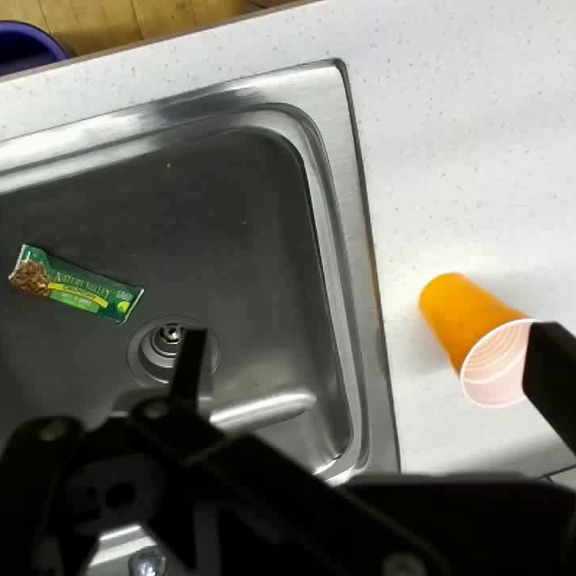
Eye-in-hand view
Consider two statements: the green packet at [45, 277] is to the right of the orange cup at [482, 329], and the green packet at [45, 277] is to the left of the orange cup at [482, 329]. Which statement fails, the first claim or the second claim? The first claim.
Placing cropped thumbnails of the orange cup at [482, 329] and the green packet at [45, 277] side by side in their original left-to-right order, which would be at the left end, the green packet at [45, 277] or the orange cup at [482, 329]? The green packet.
